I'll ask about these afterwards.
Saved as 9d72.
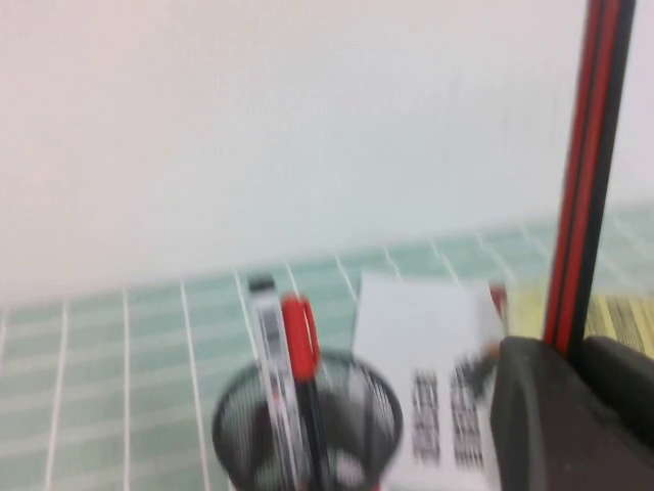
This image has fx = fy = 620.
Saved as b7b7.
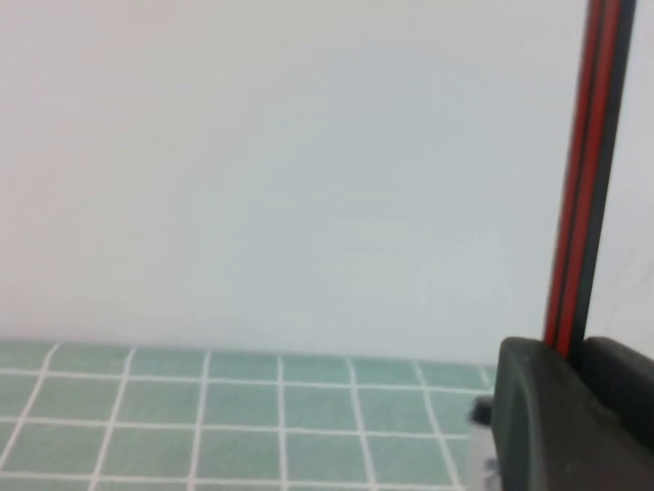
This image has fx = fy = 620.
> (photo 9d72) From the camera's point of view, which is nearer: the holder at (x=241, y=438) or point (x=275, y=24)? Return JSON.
{"value": "holder at (x=241, y=438)"}
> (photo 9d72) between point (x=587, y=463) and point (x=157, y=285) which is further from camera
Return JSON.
{"value": "point (x=157, y=285)"}
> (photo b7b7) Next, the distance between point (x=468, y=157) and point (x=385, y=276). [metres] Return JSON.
{"value_m": 0.097}
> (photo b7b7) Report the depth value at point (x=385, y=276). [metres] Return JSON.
{"value_m": 0.423}
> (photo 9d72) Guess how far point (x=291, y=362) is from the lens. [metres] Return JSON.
{"value_m": 0.294}
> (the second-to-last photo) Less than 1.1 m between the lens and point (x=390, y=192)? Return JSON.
{"value": true}
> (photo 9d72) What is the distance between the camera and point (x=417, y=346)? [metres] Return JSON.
{"value_m": 0.503}
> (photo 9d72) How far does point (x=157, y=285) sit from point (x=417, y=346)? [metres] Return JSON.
{"value_m": 0.245}
